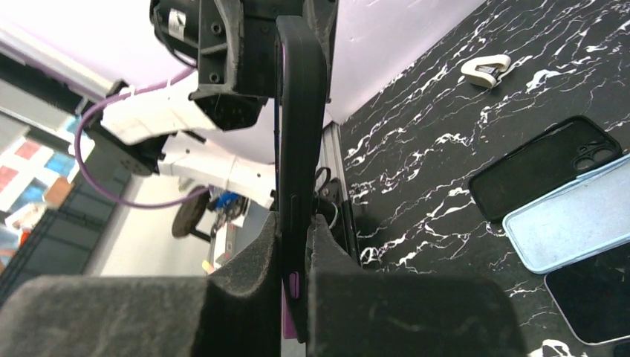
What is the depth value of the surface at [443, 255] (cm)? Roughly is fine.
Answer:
Depth: 43cm.
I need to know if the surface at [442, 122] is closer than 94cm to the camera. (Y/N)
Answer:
Y.
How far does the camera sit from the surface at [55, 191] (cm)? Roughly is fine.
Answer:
The camera is 212cm from the surface at [55, 191].
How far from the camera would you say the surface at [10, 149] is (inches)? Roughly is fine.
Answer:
I'd estimate 93in.
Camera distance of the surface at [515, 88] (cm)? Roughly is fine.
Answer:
The depth is 47cm.
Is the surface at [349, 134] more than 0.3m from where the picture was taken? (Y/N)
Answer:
Y.
